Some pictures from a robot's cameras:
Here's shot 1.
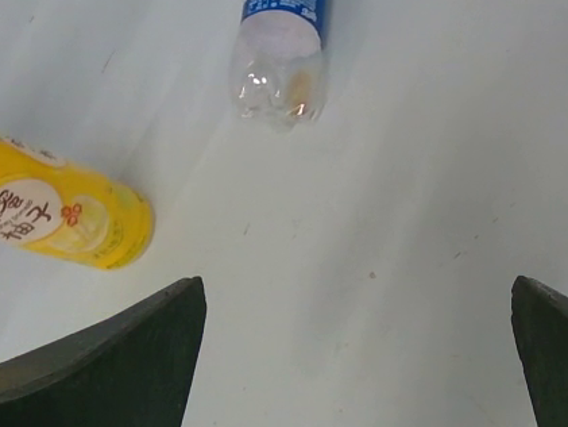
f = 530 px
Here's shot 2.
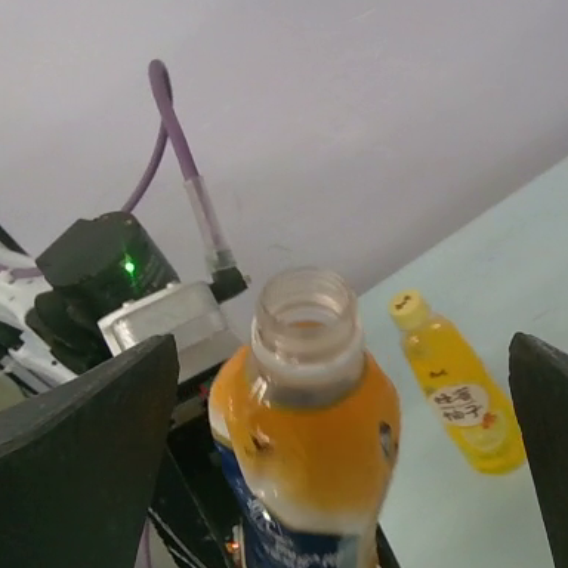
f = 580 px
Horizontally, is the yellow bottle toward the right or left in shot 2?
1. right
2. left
1
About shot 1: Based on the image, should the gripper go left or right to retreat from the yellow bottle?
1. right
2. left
1
